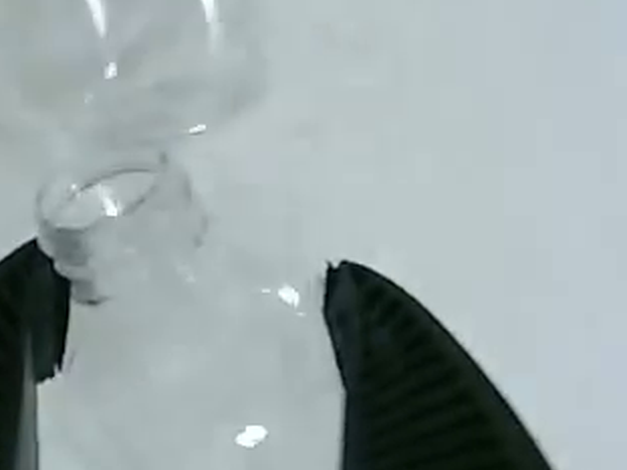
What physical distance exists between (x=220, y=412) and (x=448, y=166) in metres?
0.097

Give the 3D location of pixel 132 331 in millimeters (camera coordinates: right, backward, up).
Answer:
(-43, -214, -23)

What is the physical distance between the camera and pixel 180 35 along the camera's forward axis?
0.193 metres

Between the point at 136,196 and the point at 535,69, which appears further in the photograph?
the point at 535,69

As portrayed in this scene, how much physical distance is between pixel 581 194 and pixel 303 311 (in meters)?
0.125

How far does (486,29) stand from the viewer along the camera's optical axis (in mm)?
261

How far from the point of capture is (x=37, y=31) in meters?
0.171

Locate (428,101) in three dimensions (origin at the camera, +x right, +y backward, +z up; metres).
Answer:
(0.032, -0.254, 0.037)

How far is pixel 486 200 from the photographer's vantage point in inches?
11.23

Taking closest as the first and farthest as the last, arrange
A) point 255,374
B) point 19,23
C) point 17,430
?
point 17,430 → point 19,23 → point 255,374

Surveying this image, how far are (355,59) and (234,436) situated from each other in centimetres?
10.4

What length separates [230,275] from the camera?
0.738 feet

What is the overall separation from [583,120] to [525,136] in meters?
0.030

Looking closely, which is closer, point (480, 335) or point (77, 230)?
point (77, 230)

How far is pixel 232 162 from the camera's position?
0.701 ft

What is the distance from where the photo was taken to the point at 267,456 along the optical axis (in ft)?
0.826

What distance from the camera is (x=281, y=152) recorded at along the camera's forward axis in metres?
0.222

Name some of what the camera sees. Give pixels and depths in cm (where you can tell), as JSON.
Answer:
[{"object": "desk", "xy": [617, 3], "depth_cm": 29.9}, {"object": "clear bottle", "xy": [210, 448]}]
